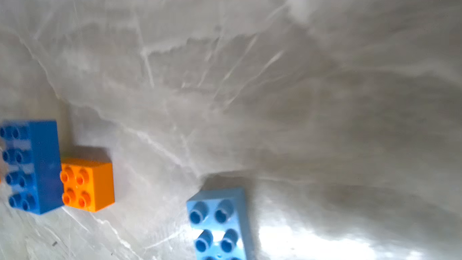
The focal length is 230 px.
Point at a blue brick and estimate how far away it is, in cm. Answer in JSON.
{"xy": [32, 153], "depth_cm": 15.7}
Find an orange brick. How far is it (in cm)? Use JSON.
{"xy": [85, 177], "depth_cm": 16.5}
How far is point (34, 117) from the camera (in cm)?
21.0
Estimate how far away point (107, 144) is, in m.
0.181
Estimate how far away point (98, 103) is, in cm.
17.9
